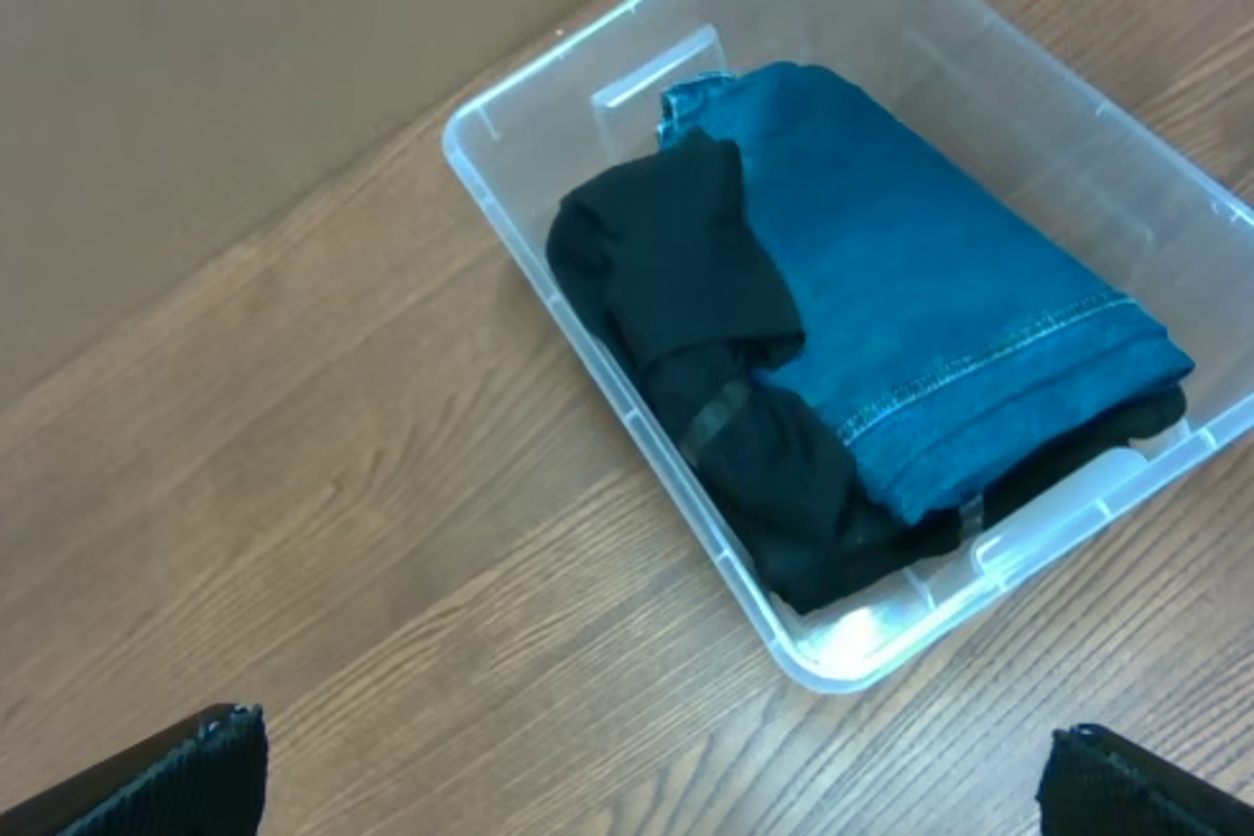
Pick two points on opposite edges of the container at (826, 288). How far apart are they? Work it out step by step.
Physical size ≈ 27.3 cm
Edge pixels: (625, 423), (1106, 102)
Size in the image = √((1106 - 625)² + (423 - 102)²) = 578 px
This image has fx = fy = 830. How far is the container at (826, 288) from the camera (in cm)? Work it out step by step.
Depth = focal length × physical size / size in the image = 830 × 27.3 / 578 = 39.2 cm
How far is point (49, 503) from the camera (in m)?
0.614
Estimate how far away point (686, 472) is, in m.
0.366
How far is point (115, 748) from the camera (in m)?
0.527
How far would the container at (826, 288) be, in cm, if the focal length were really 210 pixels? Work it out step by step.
Depth = focal length × physical size / size in the image = 210 × 27.3 / 578 = 9.9 cm
